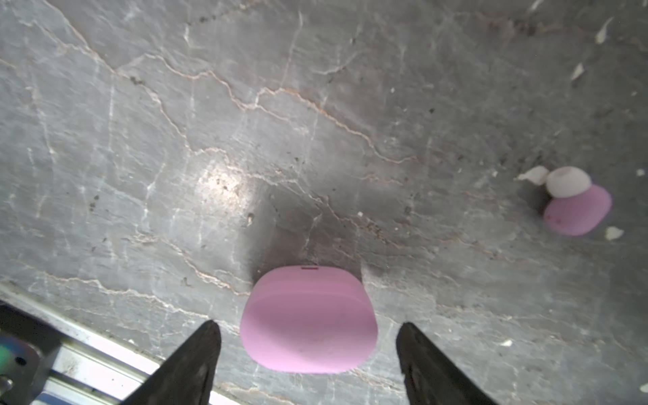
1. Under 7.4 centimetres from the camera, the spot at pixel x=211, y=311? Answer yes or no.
No
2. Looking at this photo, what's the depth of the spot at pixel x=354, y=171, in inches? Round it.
Around 4 inches.
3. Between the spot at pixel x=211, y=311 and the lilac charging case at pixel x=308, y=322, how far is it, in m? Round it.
Looks like 0.06 metres.
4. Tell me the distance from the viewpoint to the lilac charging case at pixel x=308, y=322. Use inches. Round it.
The lilac charging case at pixel x=308, y=322 sits about 3 inches away.
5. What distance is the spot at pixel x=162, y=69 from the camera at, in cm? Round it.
Around 9 centimetres.
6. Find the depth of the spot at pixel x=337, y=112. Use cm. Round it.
Maybe 9 centimetres.
